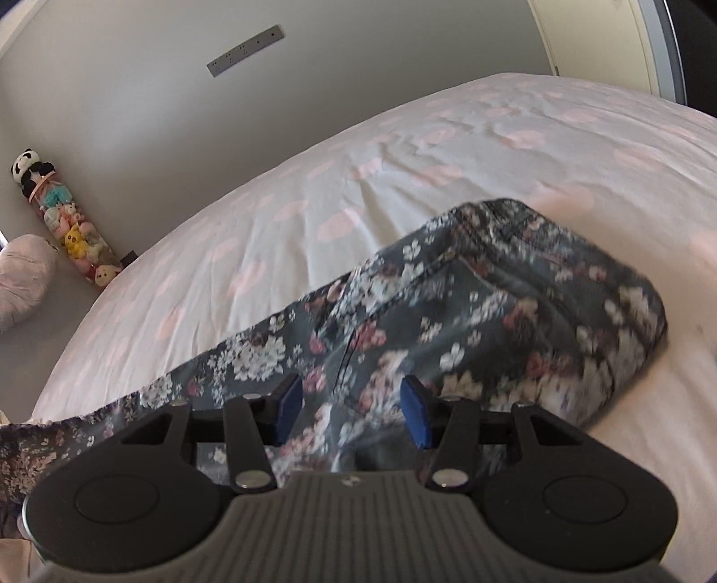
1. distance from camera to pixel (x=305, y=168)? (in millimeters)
It's 750 mm away.
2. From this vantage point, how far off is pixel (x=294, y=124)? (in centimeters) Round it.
Approximately 156 cm.
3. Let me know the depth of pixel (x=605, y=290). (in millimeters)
It's roughly 172 mm from the lens.
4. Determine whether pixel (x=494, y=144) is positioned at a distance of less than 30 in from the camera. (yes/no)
Yes.
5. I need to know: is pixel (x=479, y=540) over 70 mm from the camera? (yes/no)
No.
